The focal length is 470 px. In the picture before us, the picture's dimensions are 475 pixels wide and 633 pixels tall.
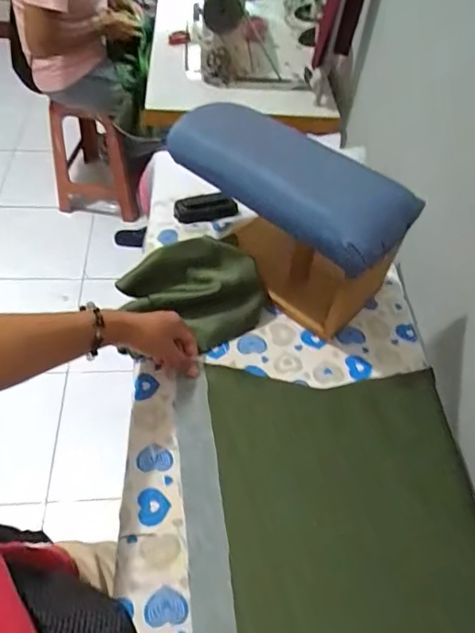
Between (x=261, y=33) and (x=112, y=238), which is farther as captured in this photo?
(x=112, y=238)

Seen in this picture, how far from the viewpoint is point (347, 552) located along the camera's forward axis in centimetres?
67.7

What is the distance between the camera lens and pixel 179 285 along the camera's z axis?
0.655 m

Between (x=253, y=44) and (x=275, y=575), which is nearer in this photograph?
(x=275, y=575)

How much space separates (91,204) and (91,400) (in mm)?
822

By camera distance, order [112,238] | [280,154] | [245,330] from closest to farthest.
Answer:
[280,154] → [245,330] → [112,238]

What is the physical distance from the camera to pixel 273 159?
61.3 centimetres

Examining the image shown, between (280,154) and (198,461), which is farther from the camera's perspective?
(280,154)

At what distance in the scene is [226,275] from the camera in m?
0.664

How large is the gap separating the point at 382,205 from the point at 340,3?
0.698 metres

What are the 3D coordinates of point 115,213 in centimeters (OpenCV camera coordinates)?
(-47.2, -39.9, 182.6)

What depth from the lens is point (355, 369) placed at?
642 mm

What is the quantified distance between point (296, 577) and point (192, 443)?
295mm

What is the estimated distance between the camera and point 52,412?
1333 mm

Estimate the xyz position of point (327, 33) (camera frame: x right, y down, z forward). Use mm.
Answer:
(198, -624, 1045)

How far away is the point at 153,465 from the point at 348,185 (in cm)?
40.7

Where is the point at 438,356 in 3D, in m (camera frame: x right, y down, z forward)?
(0.301, 0.060, 0.707)

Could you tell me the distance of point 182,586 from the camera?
474mm

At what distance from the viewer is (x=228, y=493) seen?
722 millimetres

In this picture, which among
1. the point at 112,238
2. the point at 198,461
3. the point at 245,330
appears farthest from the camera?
the point at 112,238

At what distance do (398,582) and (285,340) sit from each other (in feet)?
1.199

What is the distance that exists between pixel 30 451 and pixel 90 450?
15.3 centimetres

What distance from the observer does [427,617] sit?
2.019ft
